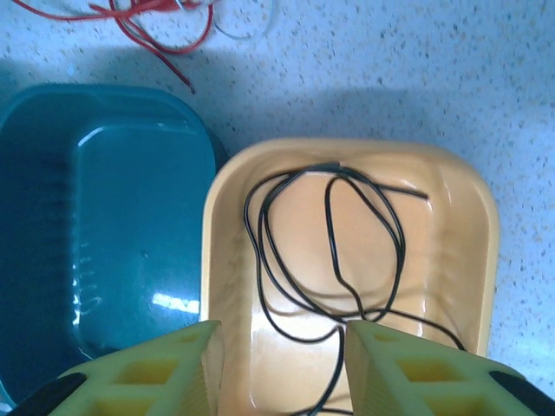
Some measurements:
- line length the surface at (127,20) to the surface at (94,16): 30 millimeters
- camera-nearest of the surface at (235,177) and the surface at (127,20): the surface at (235,177)
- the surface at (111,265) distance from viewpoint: 292 millimeters
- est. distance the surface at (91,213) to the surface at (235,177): 161 millimeters
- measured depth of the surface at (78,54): 282 millimeters
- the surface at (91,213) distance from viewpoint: 290 millimeters
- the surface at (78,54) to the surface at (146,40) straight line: 64 millimeters
